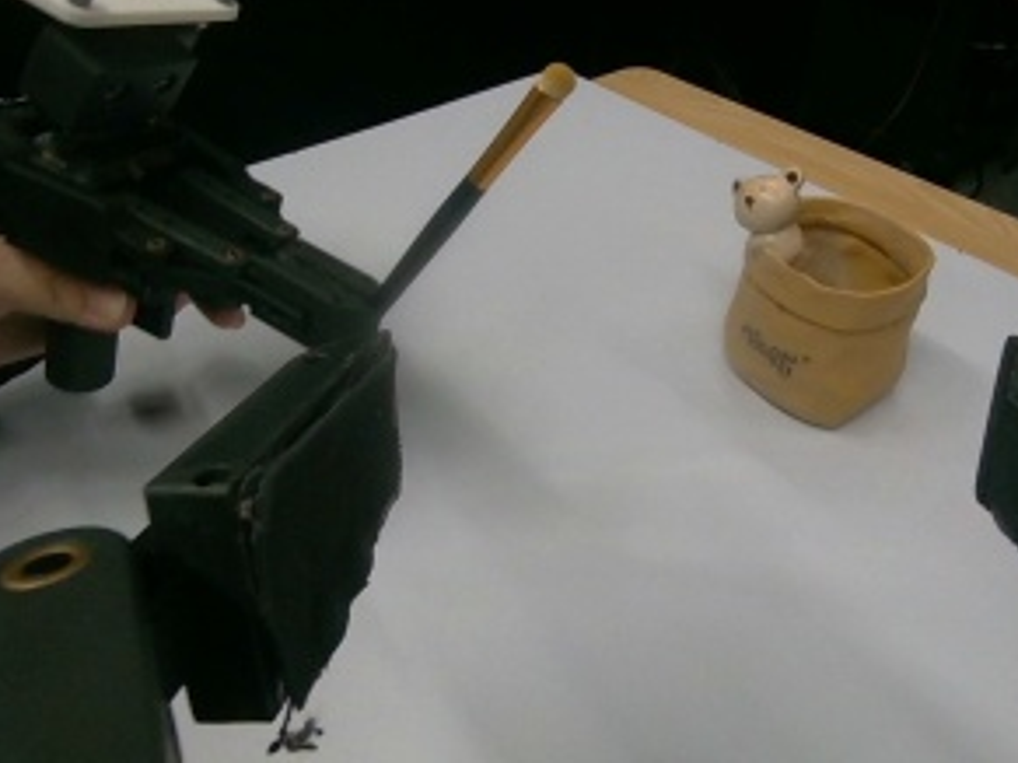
How wide does the hand have to open to take the small tan cup?
My estimate is 2.9 in.
